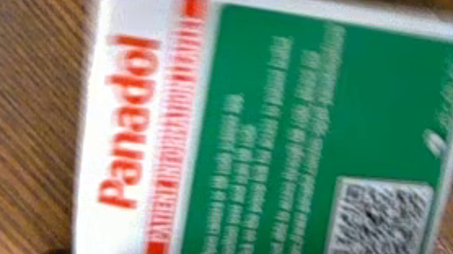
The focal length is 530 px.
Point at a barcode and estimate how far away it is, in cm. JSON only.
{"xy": [382, 210], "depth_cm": 7.3}
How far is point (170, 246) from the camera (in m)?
0.072
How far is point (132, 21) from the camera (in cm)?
6.5
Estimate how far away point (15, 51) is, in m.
0.090
